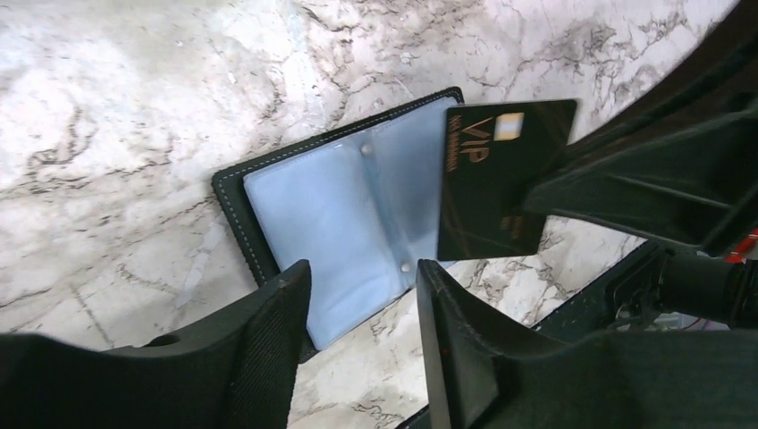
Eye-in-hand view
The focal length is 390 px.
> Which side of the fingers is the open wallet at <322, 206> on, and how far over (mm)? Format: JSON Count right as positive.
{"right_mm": -22}
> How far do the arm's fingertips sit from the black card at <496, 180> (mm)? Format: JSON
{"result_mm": 72}
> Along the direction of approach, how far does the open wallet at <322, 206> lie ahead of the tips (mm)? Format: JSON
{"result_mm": 47}
